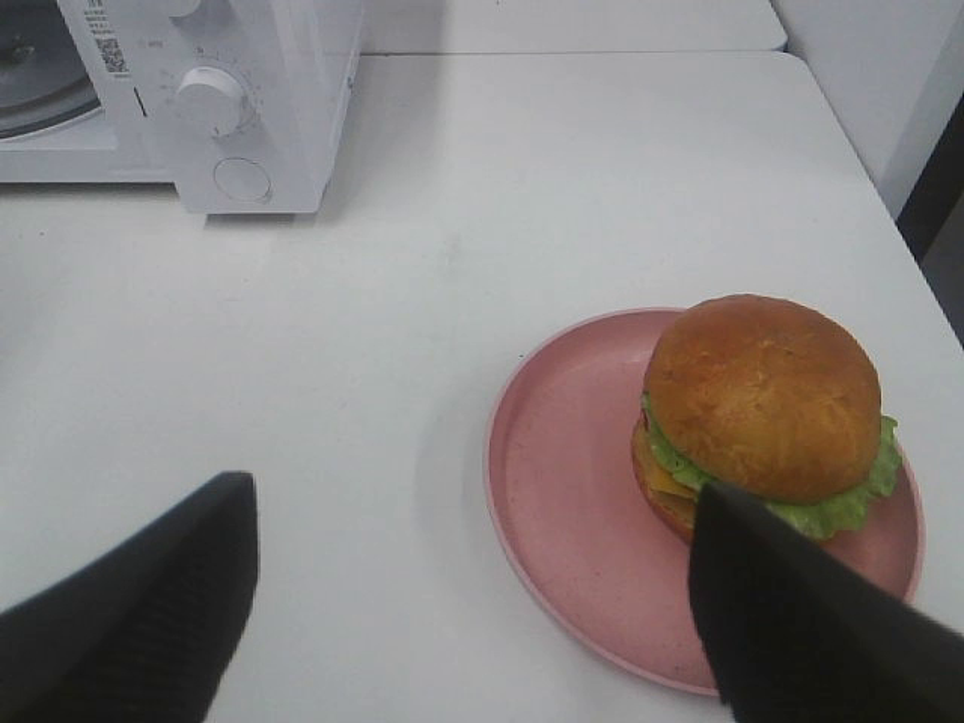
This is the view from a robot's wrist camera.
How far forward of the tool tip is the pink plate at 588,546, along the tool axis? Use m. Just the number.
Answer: 0.202
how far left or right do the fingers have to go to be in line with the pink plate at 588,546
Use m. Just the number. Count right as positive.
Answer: 0.055
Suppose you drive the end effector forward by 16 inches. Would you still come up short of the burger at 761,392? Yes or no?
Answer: No
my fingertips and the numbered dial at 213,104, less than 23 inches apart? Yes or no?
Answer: Yes
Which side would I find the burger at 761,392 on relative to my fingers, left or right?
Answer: right
